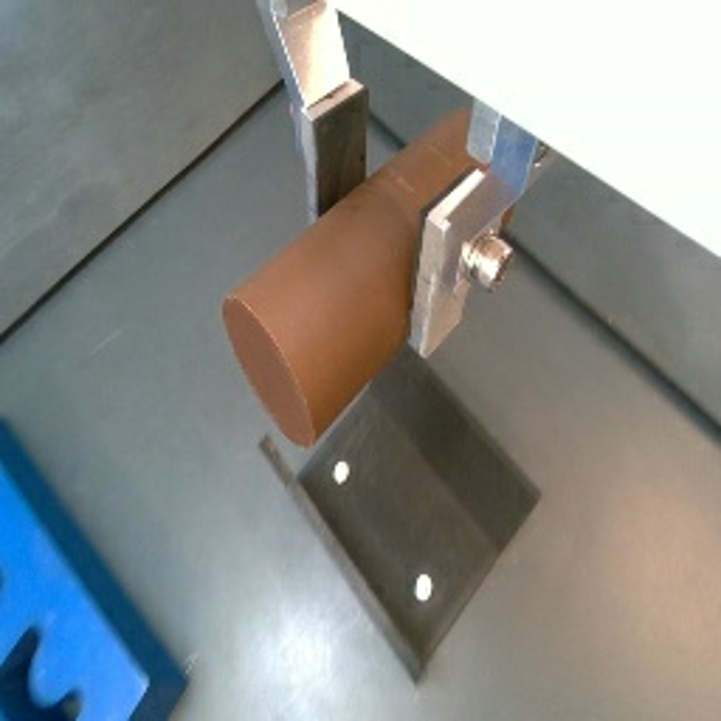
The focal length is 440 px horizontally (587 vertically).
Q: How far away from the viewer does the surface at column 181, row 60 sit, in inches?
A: 15.8 in.
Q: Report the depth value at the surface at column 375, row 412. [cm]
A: 31.4 cm from the camera.
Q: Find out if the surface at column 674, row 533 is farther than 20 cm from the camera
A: Yes.
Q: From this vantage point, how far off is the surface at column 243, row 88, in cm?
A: Close to 42.8 cm.
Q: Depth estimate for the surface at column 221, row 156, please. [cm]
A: I'd estimate 42.6 cm.
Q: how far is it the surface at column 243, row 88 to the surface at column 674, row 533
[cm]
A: The distance is about 44.4 cm.
